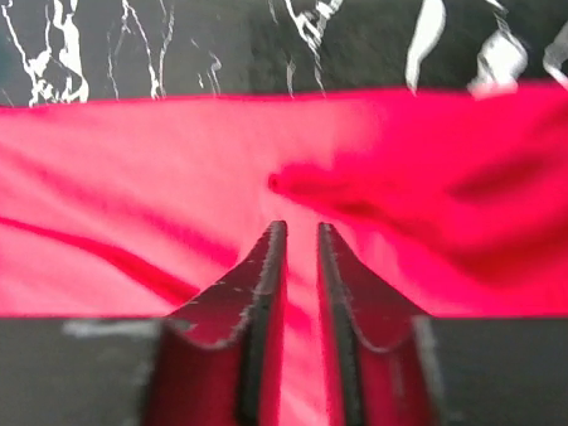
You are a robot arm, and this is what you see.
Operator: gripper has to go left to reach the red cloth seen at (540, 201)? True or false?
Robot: false
